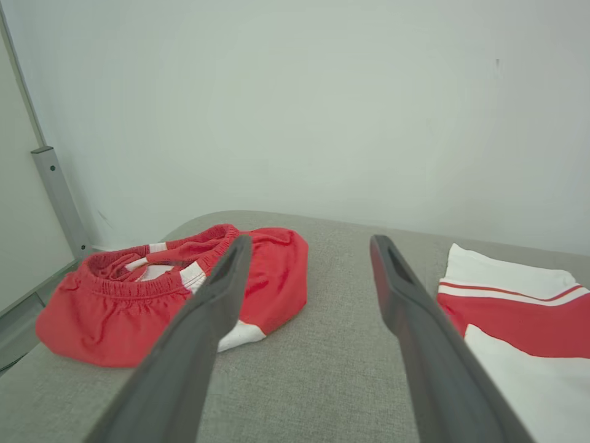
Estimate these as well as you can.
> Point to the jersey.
578,333
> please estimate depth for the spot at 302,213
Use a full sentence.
The distance between the camera and the spot at 302,213 comes out to 632 mm.
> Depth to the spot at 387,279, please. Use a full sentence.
The spot at 387,279 lies at roughly 86 mm from the camera.
